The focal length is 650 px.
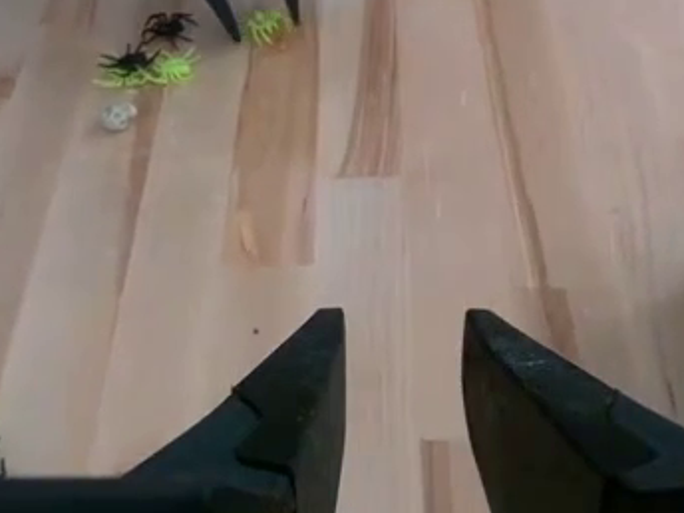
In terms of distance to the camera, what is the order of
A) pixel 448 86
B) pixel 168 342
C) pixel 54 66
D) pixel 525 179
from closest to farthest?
pixel 168 342, pixel 525 179, pixel 448 86, pixel 54 66

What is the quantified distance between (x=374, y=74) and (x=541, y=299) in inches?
6.14

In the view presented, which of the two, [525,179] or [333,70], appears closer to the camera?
[525,179]

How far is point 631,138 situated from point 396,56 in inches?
5.21

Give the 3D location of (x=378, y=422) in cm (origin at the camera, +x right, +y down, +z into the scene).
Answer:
(1.5, 6.5, 25.6)

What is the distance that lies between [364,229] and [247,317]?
67 millimetres

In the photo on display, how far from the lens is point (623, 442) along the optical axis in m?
0.06

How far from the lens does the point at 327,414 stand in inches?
3.08

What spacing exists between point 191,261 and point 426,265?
0.11m

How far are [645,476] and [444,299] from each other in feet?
0.74

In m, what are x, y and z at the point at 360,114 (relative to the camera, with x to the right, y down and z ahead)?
(0.010, -0.075, 0.339)

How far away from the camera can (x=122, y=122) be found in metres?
0.34

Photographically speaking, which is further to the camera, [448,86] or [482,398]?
[448,86]

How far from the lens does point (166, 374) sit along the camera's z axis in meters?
0.27

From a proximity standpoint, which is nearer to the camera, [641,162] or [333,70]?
[641,162]

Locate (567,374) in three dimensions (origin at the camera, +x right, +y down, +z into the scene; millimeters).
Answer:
(28, 15, 81)

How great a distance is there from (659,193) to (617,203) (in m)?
0.02

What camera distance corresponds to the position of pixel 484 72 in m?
0.35

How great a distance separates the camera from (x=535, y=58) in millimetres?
350

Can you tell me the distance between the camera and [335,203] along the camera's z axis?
0.31m

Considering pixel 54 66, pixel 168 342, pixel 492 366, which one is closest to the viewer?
pixel 492 366

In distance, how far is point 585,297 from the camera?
276mm

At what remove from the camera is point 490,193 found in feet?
1.01
